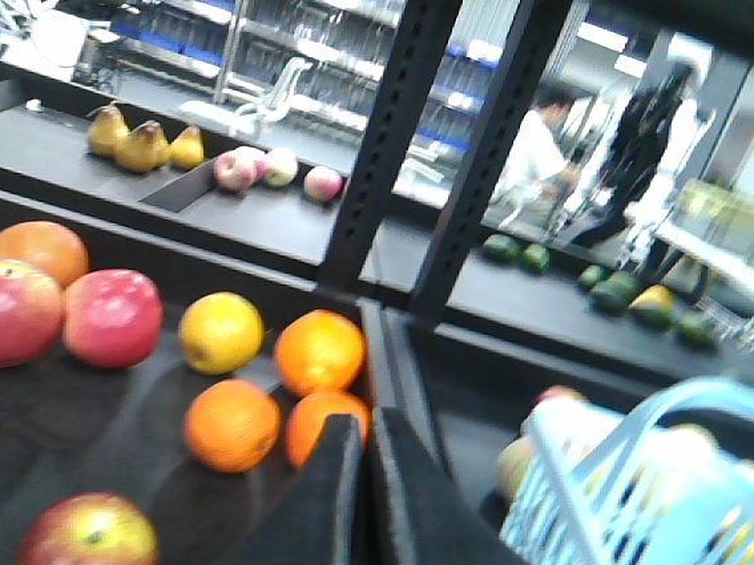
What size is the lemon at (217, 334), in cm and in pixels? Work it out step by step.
Actual span: about 8.6 cm
Edge pixels: (182, 352), (258, 314)
Apparent span = sqrt((258 - 182)^2 + (352 - 314)^2) = 85 px
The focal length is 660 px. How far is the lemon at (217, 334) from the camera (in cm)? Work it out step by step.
Depth = focal length * actual span / apparent span = 660 * 8.6 / 85 = 66.8 cm
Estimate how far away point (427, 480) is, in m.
0.094
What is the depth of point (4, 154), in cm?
113.4
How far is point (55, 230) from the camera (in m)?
0.694
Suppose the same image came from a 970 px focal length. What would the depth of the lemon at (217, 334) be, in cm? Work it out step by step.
Depth = focal length * actual span / apparent span = 970 * 8.6 / 85 = 98.1 cm
